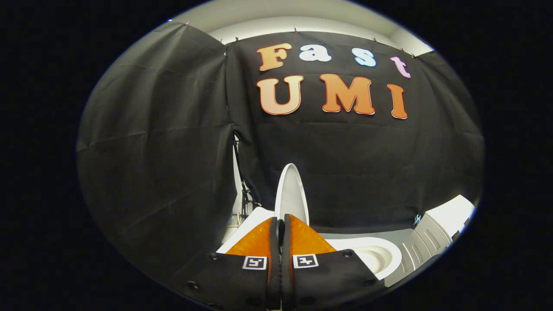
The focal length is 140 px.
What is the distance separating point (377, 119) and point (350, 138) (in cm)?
28.5

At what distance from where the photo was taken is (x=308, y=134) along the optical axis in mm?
993

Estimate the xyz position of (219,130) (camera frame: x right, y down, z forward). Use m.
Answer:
(-0.472, -0.274, 0.993)

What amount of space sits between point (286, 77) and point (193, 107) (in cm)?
71.2

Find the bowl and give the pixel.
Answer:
[380, 255]

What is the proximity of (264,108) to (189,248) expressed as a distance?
133.2 cm

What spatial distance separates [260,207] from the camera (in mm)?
553

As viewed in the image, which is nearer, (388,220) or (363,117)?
(363,117)

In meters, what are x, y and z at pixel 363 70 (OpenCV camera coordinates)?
(0.651, -0.822, 0.738)

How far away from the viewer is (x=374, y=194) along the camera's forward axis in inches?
38.58

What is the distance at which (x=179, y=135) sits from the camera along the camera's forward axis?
64.8 cm

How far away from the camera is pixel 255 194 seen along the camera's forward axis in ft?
4.68

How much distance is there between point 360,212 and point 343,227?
0.26m

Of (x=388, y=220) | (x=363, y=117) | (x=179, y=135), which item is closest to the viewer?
(x=179, y=135)

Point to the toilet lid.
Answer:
(291, 190)

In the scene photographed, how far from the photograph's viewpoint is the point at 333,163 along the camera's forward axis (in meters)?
1.00

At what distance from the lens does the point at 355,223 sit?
1.11 metres

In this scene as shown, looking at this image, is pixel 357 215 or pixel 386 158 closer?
pixel 386 158

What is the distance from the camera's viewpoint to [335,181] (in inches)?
40.95
